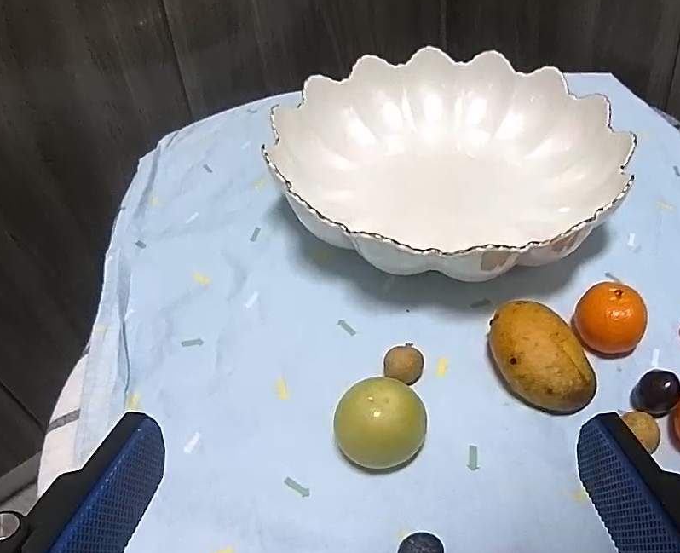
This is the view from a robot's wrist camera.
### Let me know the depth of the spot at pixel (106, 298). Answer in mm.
369 mm

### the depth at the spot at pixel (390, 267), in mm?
314 mm

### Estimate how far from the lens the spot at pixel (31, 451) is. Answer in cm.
68.6 cm

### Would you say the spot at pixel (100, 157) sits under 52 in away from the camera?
Yes

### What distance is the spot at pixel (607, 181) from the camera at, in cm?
34.6 cm

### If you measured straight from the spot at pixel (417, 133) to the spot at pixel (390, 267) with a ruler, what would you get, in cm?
20.4 cm

